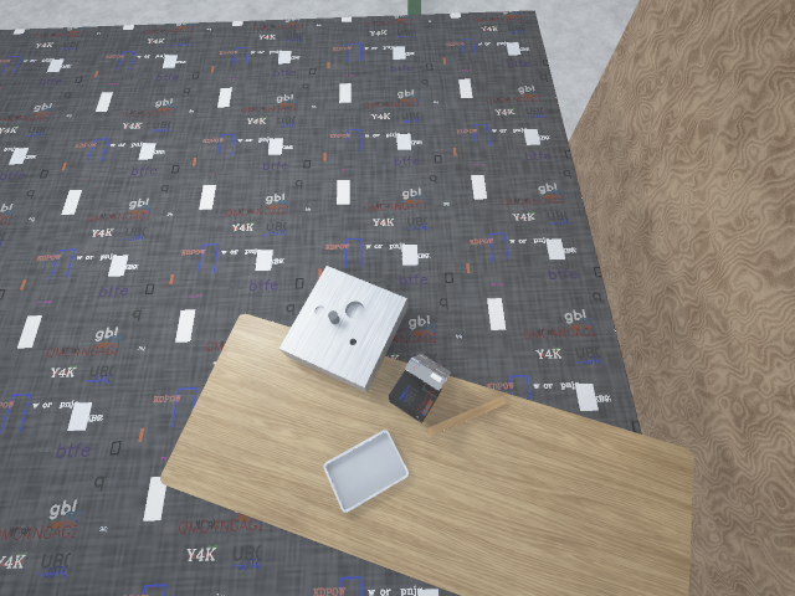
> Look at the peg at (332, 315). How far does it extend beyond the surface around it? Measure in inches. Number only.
0.7
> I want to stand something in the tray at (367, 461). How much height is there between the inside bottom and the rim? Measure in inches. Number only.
0.3
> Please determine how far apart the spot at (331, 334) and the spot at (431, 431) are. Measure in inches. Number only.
6.3
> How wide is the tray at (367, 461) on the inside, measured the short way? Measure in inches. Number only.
2.0
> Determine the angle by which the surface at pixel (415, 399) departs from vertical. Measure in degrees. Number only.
90
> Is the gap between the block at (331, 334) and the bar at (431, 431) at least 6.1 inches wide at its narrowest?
No
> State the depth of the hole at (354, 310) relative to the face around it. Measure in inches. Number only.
0.4
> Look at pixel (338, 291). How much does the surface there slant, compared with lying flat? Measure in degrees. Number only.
0
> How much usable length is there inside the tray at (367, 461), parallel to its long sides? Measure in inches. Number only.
3.0
